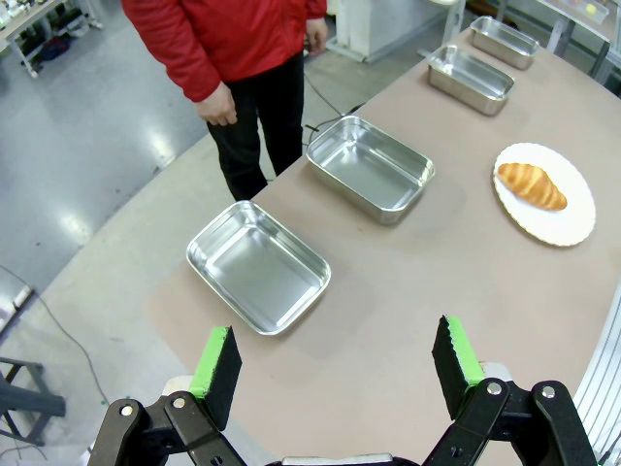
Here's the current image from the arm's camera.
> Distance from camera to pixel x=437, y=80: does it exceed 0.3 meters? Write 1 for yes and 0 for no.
1
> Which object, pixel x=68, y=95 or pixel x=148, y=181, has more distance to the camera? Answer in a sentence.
It would be pixel x=68, y=95.
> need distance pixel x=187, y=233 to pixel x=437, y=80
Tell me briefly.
About 1.31 meters apart.
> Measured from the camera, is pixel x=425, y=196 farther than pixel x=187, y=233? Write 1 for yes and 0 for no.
0
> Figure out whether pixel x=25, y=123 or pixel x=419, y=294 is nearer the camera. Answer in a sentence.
That would be pixel x=419, y=294.
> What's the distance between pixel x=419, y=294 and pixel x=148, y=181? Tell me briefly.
Straight line: 1.71 meters.
